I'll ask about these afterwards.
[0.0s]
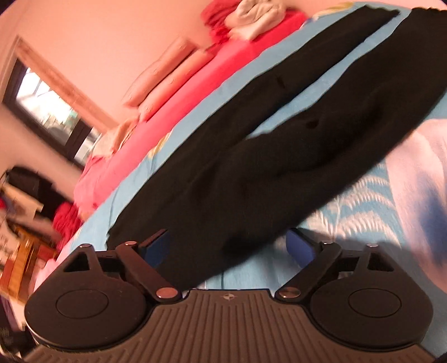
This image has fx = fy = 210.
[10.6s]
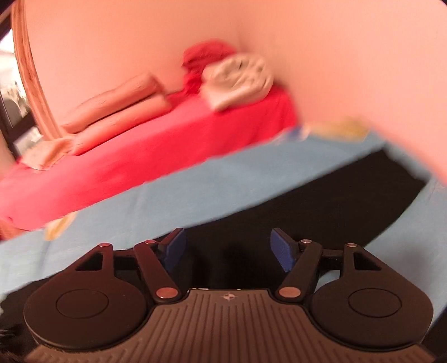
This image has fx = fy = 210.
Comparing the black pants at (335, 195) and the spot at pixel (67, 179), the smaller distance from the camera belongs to the black pants at (335, 195).
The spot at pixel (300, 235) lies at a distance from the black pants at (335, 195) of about six centimetres.
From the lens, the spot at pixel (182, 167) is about seventy-four centimetres away.
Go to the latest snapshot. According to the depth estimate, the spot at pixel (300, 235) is eighteen centimetres from the camera.
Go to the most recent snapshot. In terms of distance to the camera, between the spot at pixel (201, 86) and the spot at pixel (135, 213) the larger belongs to the spot at pixel (201, 86).
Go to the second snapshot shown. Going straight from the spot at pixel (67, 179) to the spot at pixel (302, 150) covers eighty-eight centimetres.
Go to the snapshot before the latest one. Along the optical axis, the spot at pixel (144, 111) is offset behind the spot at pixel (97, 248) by forty-seven centimetres.
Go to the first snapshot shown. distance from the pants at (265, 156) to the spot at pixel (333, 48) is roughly twenty-two centimetres
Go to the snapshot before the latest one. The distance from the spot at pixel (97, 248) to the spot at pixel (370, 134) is sixty-four centimetres.
